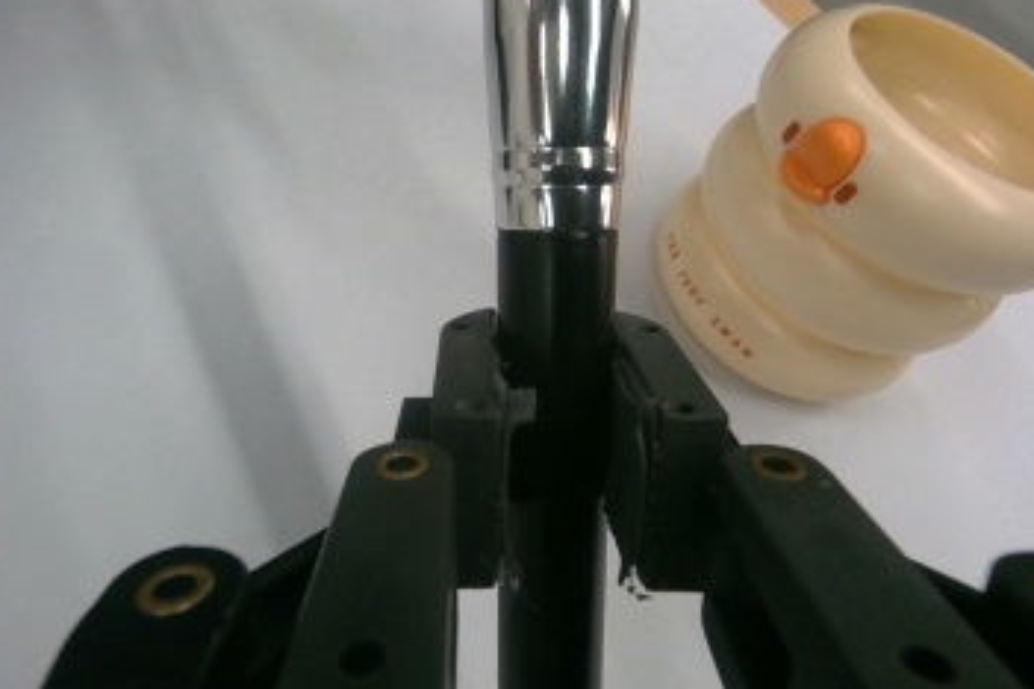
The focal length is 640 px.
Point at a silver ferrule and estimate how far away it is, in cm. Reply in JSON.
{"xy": [558, 25], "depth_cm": 7.3}
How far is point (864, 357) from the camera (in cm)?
20.4
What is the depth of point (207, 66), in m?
0.248
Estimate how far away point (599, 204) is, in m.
0.077
